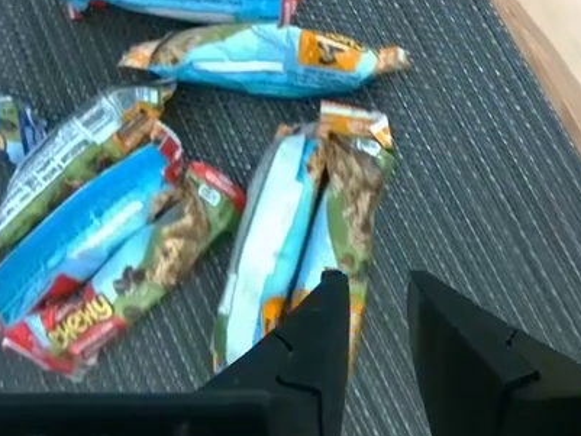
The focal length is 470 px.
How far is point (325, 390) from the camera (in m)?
0.06
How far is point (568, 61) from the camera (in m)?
0.24
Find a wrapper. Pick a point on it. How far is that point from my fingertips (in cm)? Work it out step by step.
Where the fingertips would meet: at (387, 295), depth ≈ 10.9 cm
Wrapper: at (265, 60), depth ≈ 22.9 cm
Ahead = object depth - fingertip depth = 22.9 - 10.9 = 12.0 cm
Right of the fingertips ≈ -4.7 cm
Down from the fingertips ≈ -9.4 cm
Straight-line distance = √(ahead² + right² + down²) = √(12.0² + (-4.7)² + (-9.4)²) = 16.0 cm
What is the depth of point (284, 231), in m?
0.22
